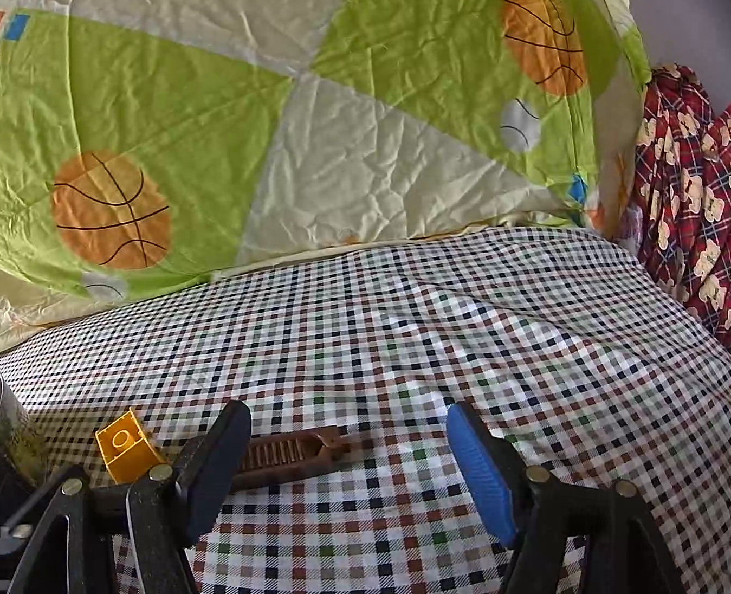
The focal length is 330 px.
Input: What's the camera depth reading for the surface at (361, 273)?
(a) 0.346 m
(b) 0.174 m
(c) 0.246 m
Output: (a) 0.346 m
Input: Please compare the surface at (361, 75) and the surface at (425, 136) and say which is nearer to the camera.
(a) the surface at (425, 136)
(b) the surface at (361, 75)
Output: (b) the surface at (361, 75)
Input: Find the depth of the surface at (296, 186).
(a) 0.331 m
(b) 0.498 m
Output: (a) 0.331 m
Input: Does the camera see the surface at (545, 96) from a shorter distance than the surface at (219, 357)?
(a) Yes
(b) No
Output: (b) No
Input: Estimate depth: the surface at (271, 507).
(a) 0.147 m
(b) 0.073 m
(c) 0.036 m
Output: (a) 0.147 m
